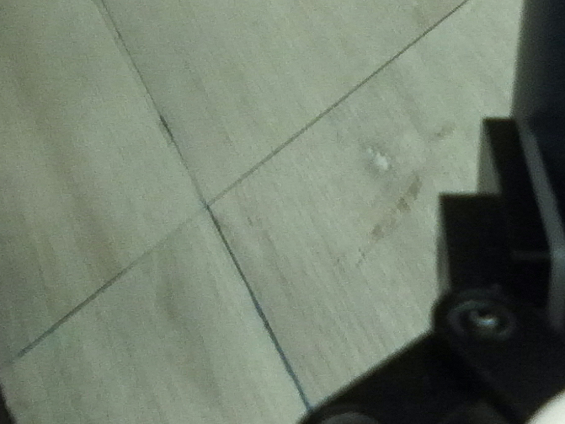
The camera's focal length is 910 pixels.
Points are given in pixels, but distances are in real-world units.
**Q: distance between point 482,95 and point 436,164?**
Just about 1.6 in.

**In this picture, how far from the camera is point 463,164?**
That's 17.0 in.

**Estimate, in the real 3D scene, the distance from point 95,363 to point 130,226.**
Somewhere around 3.0 in.

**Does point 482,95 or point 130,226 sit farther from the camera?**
point 130,226

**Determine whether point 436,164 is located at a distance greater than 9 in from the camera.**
Yes.

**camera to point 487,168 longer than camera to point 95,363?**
No.

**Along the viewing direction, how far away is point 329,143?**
Maybe 18.6 in.

